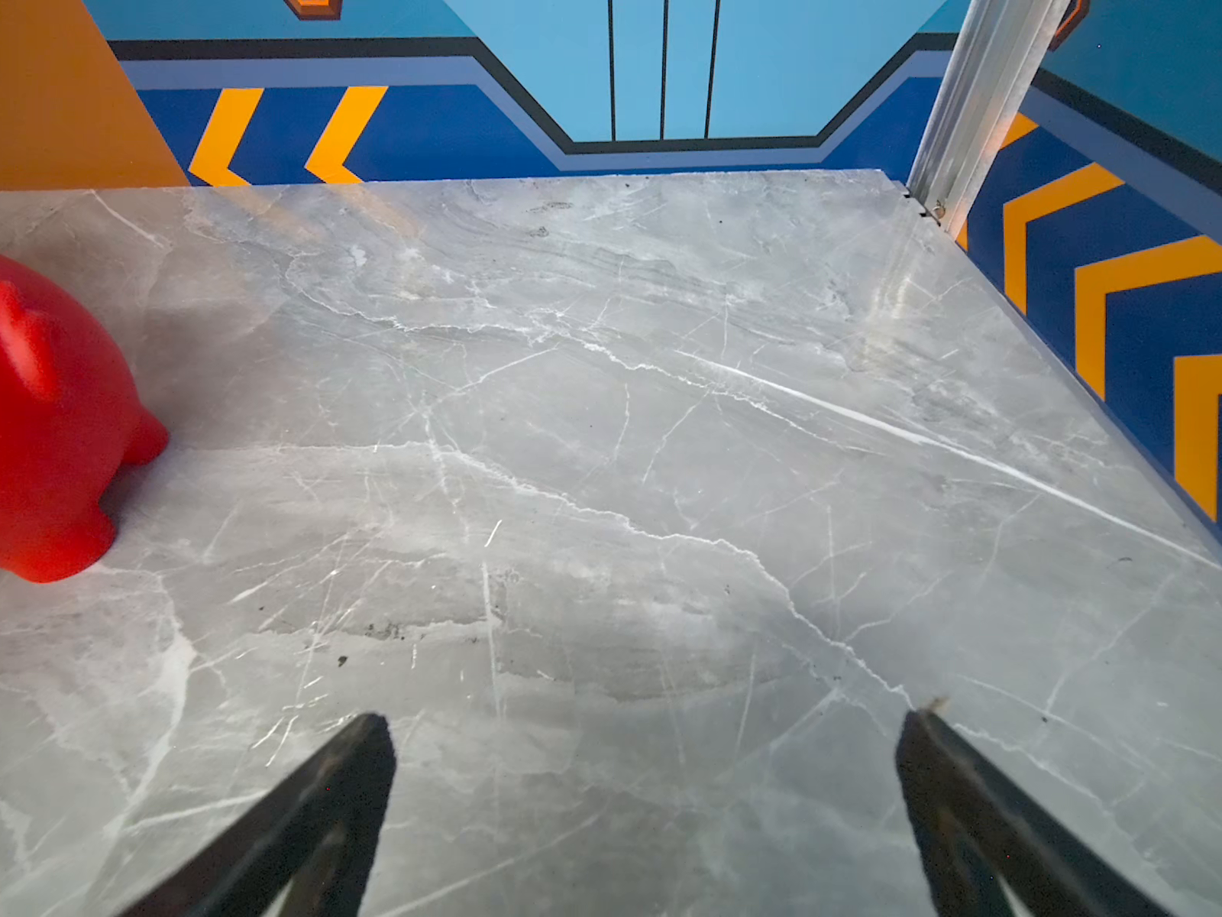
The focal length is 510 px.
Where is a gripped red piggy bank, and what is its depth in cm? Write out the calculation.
Pixel: (37, 418)
Edges: (48, 280), (48, 581)
Size in pixels = 581 - 280 = 301 px
Actual size: about 9.7 cm
Depth = focal length * actual size / size in pixels = 510 * 9.7 / 301 = 16.4 cm
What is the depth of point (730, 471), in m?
0.222
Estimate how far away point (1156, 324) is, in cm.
28.5
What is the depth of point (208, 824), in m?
0.142
